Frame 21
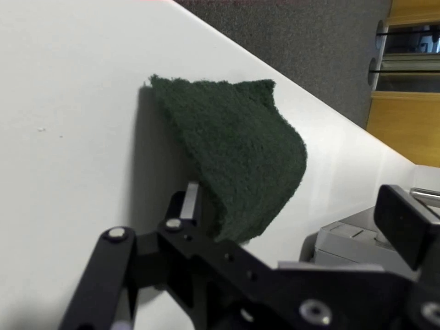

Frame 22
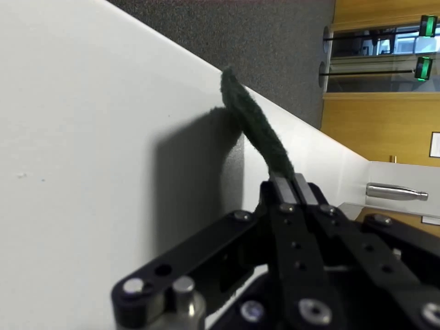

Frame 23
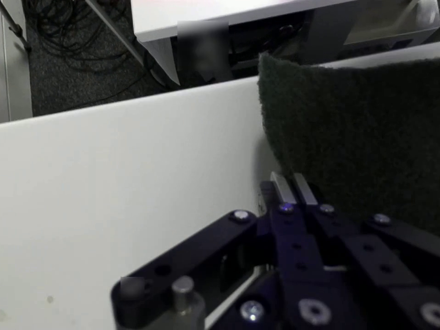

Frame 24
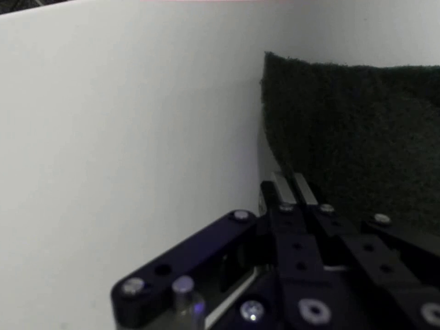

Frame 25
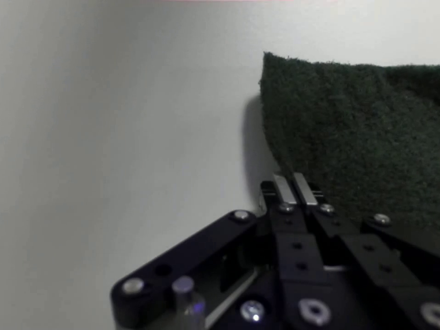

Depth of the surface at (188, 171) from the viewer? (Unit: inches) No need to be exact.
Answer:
approx. 7 inches
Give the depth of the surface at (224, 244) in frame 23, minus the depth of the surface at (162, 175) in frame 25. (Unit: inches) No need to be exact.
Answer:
-3 inches
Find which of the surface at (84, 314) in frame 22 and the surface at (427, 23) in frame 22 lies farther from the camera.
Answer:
the surface at (427, 23) in frame 22
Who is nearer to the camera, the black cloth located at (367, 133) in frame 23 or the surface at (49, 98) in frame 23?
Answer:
the black cloth located at (367, 133) in frame 23
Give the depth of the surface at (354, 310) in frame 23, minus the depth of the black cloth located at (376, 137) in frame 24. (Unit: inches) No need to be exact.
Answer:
-4 inches
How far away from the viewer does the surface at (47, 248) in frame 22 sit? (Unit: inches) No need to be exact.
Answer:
approx. 5 inches
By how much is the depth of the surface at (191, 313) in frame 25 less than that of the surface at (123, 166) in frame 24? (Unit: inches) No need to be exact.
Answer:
4 inches
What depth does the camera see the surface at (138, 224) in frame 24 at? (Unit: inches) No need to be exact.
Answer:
approx. 7 inches
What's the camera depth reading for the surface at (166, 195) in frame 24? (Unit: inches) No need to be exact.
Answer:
approx. 7 inches
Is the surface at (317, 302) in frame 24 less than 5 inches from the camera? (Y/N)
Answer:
Y
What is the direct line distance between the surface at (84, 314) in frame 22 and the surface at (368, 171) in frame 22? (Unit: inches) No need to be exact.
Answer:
approx. 63 inches
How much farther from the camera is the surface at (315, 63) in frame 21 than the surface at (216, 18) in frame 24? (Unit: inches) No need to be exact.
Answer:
97 inches
